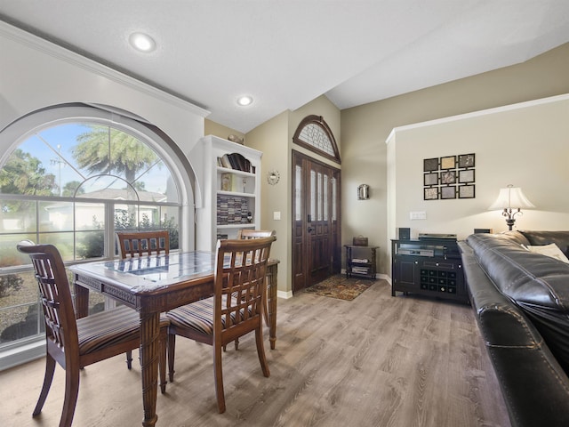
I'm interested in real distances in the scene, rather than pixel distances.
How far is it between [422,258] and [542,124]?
7.45 ft

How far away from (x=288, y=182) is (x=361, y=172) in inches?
80.0

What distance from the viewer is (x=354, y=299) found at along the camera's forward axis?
364 centimetres

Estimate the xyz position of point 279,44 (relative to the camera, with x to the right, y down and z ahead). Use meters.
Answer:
(-0.05, -1.65, 2.60)

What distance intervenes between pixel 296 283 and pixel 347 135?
10.3 ft

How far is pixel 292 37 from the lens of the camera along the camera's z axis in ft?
8.32

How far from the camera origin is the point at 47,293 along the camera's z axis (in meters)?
1.37

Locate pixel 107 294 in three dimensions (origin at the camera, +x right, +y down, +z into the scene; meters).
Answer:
(-1.06, 0.49, 1.58)

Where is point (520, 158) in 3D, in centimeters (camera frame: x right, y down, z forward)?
(312, -72, 350)

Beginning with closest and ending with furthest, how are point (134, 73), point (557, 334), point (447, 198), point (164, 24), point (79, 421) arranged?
point (557, 334), point (79, 421), point (164, 24), point (134, 73), point (447, 198)

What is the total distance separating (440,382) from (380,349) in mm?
515

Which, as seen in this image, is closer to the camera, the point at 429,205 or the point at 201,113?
the point at 201,113

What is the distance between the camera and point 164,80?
275cm

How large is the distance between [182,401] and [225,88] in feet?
9.72

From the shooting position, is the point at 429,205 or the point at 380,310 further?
the point at 429,205

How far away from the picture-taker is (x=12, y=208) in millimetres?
2039

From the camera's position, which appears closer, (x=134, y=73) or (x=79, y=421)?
(x=79, y=421)

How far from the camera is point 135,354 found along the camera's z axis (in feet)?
7.27

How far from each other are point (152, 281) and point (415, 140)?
4.05m

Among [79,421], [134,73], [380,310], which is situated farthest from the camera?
[380,310]

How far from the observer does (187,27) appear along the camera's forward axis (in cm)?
223

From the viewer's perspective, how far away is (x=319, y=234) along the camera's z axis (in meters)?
4.59

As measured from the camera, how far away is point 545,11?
303 centimetres
